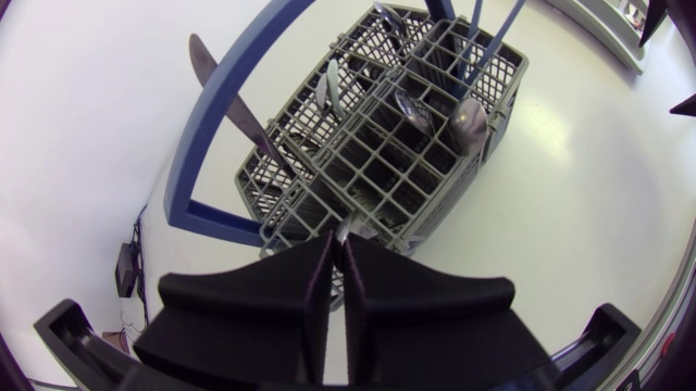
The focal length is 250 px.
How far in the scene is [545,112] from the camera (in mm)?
194

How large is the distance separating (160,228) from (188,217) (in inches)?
23.60

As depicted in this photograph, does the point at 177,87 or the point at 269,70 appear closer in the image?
the point at 269,70

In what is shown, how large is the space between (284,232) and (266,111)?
0.30m

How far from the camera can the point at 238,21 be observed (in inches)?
17.92

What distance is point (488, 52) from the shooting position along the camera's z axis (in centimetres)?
12.0

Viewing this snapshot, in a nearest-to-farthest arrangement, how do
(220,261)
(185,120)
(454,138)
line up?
(454,138)
(220,261)
(185,120)

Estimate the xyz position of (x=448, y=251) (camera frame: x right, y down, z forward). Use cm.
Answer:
(11.0, 7.4, 22.1)

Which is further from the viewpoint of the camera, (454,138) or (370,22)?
(370,22)

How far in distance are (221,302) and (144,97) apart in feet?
2.09

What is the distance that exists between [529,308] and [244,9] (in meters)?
0.71

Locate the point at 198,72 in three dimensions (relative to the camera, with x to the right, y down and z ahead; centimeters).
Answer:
(-7.5, -5.7, 10.9)

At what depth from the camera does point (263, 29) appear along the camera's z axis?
0.265ft

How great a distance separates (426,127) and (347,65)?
0.309 ft

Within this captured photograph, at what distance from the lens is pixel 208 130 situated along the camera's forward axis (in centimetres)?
9.1

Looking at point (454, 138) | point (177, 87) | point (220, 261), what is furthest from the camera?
point (177, 87)

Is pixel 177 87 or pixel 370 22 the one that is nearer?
pixel 370 22

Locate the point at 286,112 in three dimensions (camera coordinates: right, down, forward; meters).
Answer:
(-0.043, -0.055, 0.200)

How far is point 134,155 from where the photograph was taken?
0.51 metres

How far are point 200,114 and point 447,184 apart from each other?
0.13 metres

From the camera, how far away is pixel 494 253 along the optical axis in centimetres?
19.7

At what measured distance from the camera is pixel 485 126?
11.1cm

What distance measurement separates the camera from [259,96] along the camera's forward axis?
42.9 cm
